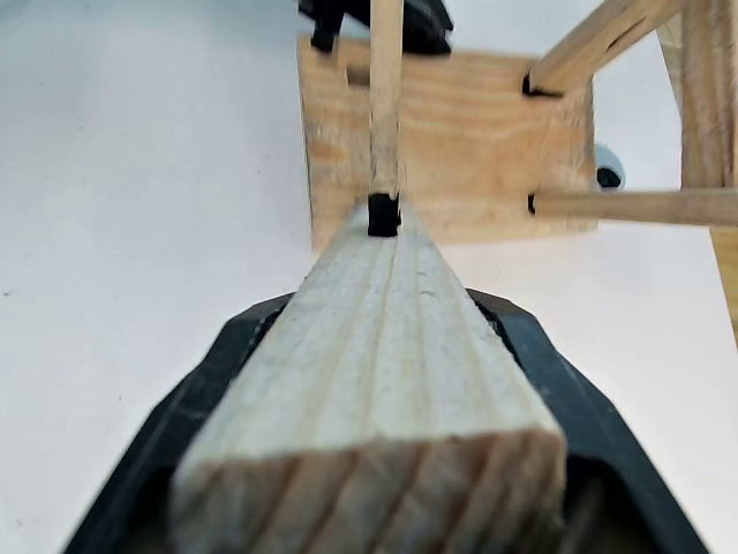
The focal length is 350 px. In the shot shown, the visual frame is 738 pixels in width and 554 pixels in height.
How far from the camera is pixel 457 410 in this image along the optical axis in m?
0.056

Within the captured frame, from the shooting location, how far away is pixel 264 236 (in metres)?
0.260

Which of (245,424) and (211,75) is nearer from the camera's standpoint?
(245,424)

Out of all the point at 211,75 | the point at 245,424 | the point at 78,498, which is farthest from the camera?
the point at 211,75

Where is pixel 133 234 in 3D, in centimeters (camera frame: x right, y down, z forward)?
(-16.5, -3.8, 24.0)

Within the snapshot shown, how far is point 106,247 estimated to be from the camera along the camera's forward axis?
234 millimetres

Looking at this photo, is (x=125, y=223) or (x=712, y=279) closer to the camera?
(x=125, y=223)

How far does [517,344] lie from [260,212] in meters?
0.238

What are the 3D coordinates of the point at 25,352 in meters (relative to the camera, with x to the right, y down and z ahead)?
(-0.211, 0.038, 0.210)

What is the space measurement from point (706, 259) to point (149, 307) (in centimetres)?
51.0

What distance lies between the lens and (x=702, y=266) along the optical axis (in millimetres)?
356

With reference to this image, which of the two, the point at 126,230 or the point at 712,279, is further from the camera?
the point at 712,279

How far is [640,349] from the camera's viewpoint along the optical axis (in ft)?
1.028

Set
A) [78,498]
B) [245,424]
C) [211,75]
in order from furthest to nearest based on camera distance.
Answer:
1. [211,75]
2. [78,498]
3. [245,424]

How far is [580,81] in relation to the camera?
9.83 inches

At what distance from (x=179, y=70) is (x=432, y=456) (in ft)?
1.122

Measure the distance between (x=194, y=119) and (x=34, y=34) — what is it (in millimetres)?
140

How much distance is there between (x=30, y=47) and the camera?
0.255 m

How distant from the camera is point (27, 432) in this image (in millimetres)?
200

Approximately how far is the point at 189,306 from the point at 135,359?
45mm

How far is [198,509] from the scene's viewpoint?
5.0cm

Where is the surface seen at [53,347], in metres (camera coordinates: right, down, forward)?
(-0.197, 0.035, 0.213)

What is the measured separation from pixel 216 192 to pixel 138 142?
2.56 inches
